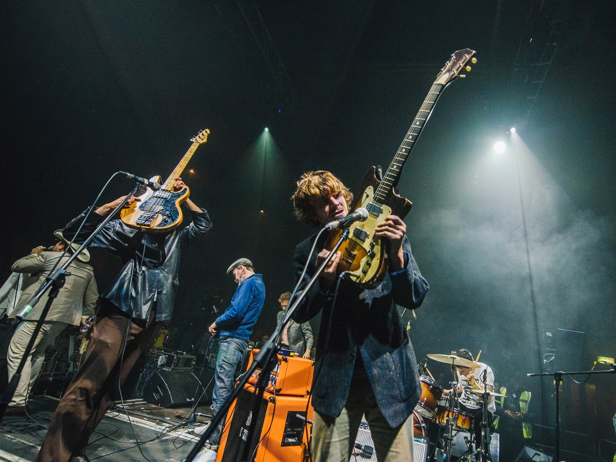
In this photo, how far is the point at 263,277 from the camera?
1142 centimetres

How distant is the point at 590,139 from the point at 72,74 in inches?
480

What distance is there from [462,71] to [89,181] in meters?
6.86

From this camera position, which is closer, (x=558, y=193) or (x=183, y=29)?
(x=183, y=29)

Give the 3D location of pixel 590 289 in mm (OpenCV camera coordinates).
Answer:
(8767, 1817, 9863)

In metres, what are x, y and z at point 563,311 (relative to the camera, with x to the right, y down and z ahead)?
(8.12, 2.56, 10.10)

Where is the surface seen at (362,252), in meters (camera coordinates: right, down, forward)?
(0.25, 0.10, 1.45)

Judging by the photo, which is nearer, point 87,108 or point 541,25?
point 87,108

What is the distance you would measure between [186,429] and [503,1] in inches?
383

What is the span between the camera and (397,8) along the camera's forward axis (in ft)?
22.9

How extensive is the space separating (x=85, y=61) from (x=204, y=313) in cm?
695

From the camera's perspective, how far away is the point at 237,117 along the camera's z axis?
8.40 metres

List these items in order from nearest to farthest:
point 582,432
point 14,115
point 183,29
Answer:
point 14,115
point 183,29
point 582,432

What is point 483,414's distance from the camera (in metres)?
5.68

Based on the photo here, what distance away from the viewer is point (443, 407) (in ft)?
19.6

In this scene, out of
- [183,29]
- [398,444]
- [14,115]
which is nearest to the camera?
[398,444]

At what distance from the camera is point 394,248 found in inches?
55.5

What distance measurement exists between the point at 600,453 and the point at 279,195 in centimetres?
1150

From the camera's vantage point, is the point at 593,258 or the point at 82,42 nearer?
the point at 82,42

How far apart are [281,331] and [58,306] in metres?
4.43

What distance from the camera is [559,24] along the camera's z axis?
658 centimetres

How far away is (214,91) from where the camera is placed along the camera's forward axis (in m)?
7.36

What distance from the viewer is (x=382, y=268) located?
4.63 feet
